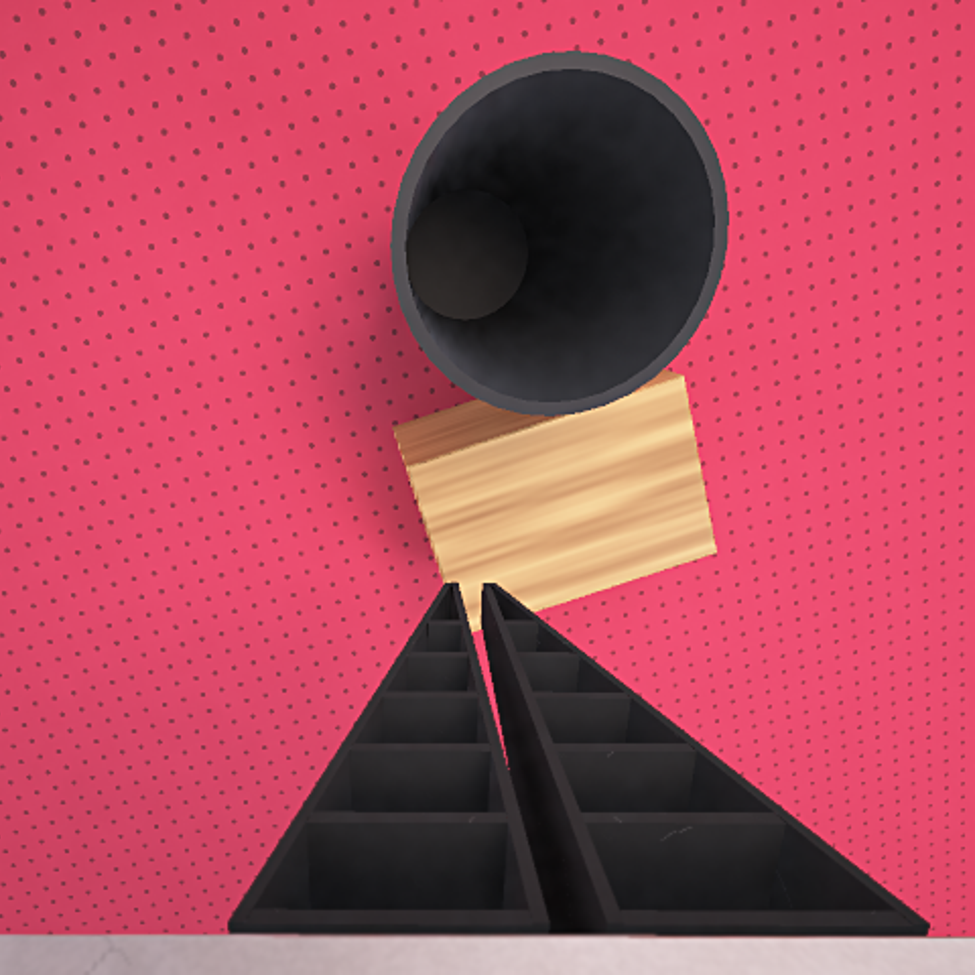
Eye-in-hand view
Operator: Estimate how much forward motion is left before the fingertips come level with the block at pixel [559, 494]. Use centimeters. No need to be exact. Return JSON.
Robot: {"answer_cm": 7}
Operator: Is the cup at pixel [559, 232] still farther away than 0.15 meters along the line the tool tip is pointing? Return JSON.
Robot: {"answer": false}
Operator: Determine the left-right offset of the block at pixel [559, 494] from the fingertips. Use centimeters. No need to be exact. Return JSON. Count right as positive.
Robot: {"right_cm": 3}
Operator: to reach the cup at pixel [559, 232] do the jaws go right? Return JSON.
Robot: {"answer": true}
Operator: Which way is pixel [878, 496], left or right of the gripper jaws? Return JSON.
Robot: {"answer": "right"}
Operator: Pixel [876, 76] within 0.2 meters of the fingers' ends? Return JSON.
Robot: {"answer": false}
